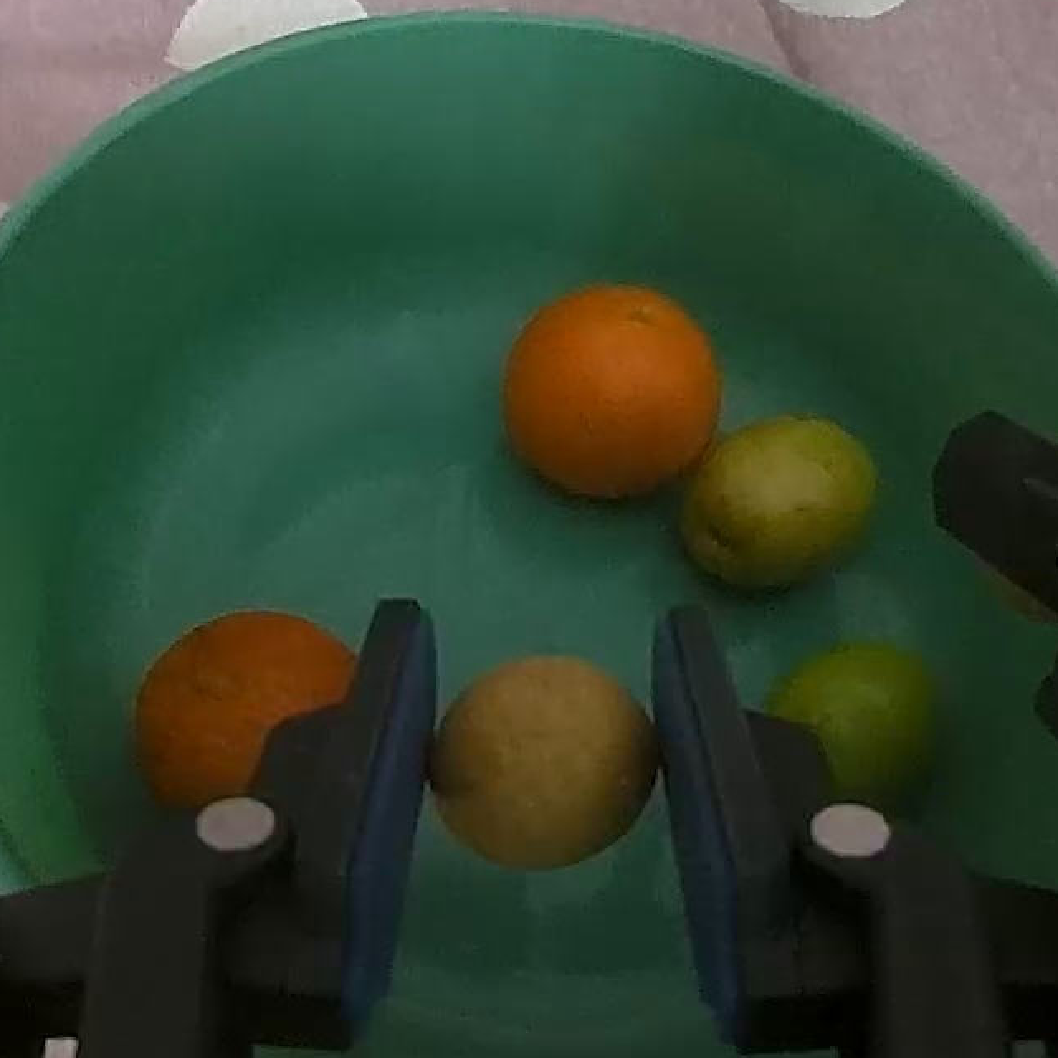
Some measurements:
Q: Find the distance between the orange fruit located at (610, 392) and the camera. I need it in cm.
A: 19.6
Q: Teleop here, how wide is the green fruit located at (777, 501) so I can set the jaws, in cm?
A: 4.1
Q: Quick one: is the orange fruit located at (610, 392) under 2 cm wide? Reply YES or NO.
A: NO.
